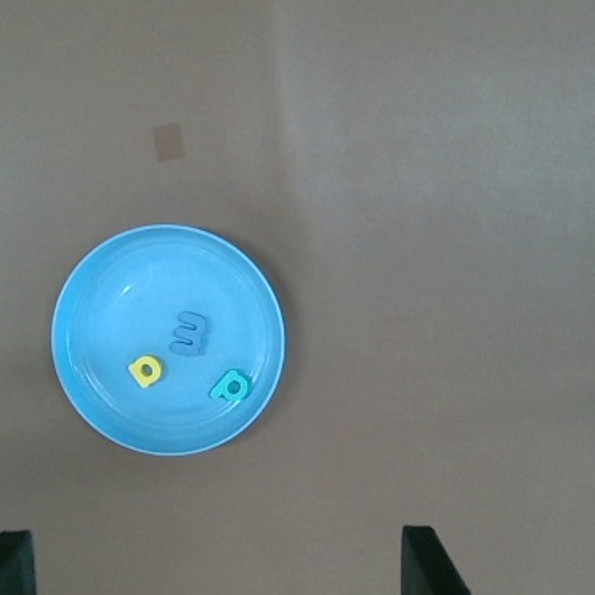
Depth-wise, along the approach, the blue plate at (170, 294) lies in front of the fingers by 0.379 meters.
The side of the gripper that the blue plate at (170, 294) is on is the left.
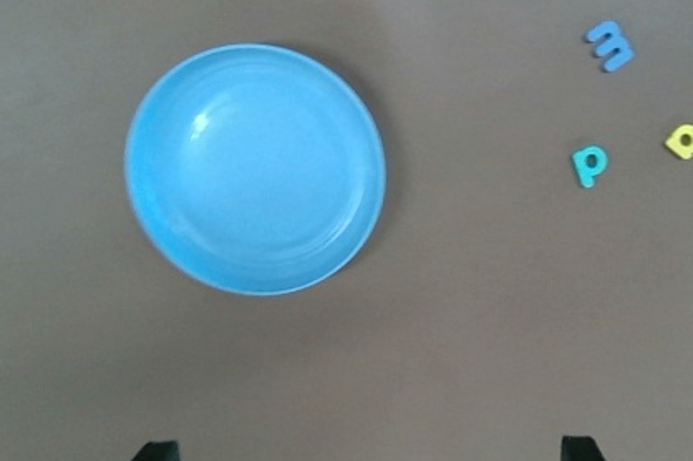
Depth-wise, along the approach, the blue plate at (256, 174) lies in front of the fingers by 0.356 meters.
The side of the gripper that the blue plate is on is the left.
